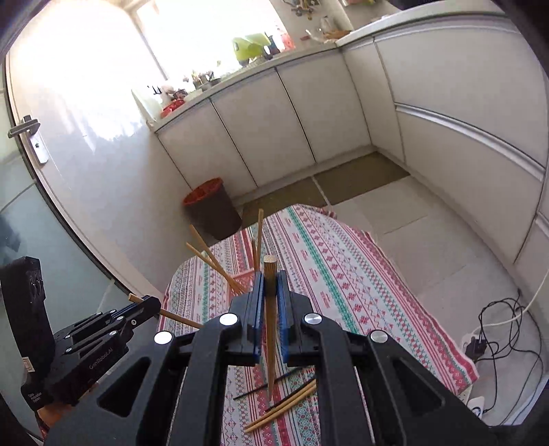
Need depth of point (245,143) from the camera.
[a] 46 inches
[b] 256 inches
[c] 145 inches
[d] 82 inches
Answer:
a
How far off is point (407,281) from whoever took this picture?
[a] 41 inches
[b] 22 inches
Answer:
b
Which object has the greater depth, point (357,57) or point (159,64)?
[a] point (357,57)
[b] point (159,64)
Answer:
b
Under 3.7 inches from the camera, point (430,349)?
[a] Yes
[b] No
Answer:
b
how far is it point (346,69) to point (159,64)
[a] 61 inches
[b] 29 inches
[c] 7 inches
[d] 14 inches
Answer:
a
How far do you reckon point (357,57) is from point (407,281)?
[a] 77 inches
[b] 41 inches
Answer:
b
